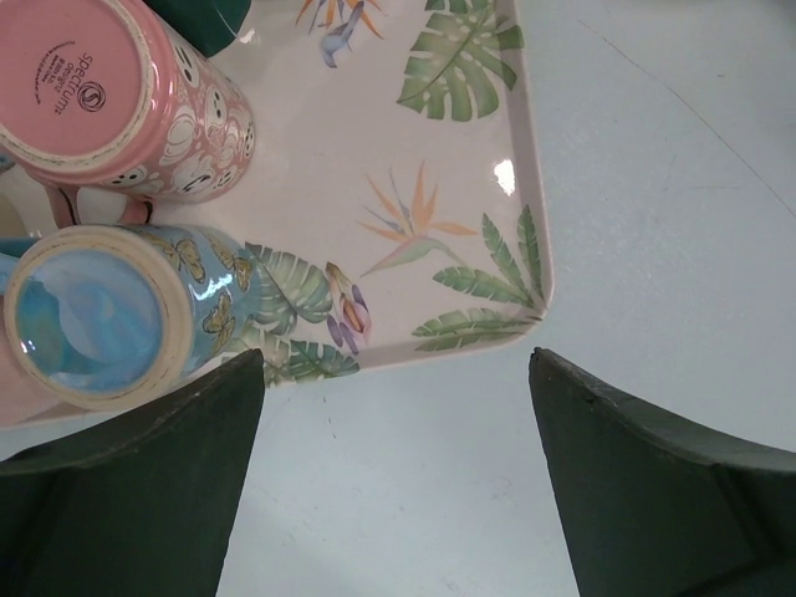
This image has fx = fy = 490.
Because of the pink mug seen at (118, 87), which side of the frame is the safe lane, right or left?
right

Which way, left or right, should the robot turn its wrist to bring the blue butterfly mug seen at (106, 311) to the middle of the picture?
left

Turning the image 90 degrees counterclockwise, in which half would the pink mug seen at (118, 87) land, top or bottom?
bottom

